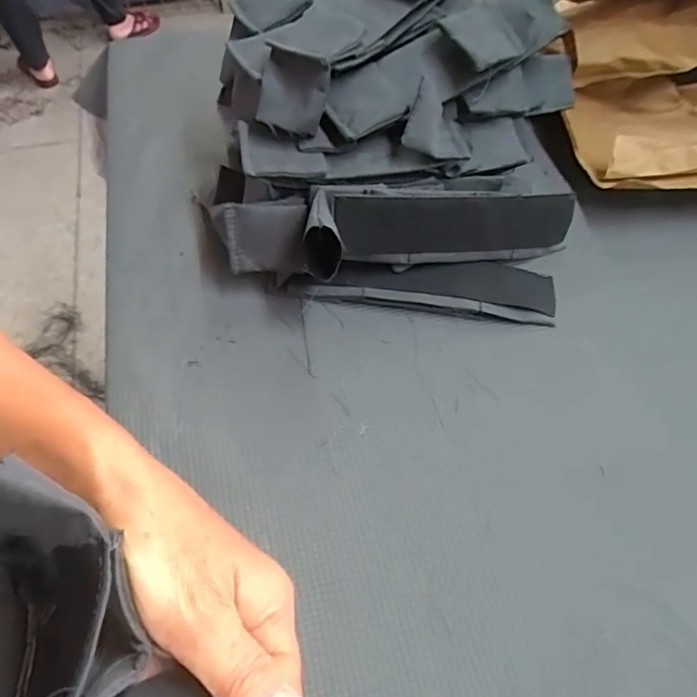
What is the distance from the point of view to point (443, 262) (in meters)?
0.37

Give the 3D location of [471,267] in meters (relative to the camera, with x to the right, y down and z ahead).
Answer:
(0.086, -0.057, 0.372)

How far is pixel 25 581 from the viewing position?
29.0 centimetres

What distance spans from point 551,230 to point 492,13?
0.15m

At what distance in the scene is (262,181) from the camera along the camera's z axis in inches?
13.14

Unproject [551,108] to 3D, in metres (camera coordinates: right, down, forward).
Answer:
(0.151, -0.179, 0.394)

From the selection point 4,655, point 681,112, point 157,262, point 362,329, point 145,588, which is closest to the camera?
point 145,588

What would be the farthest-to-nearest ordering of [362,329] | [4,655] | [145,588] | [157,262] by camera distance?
[157,262] > [362,329] > [4,655] > [145,588]

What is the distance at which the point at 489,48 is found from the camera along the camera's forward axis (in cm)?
33.6

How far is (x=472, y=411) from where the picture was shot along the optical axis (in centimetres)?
32.2

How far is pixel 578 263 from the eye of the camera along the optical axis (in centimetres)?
39.3

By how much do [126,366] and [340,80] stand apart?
22.5 cm

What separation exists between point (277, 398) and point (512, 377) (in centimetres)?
14.8

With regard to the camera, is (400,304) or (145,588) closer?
(145,588)

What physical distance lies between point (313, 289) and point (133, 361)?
0.12 metres

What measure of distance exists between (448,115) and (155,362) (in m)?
0.26

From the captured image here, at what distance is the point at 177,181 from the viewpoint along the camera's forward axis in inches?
17.58

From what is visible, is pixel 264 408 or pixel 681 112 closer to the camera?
pixel 264 408

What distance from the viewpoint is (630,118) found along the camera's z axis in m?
0.48

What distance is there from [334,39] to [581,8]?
276 millimetres

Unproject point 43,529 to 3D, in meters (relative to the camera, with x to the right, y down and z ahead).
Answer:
(-0.102, 0.060, 0.183)

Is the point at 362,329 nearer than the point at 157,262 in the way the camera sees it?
Yes

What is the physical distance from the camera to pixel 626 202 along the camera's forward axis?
0.40m
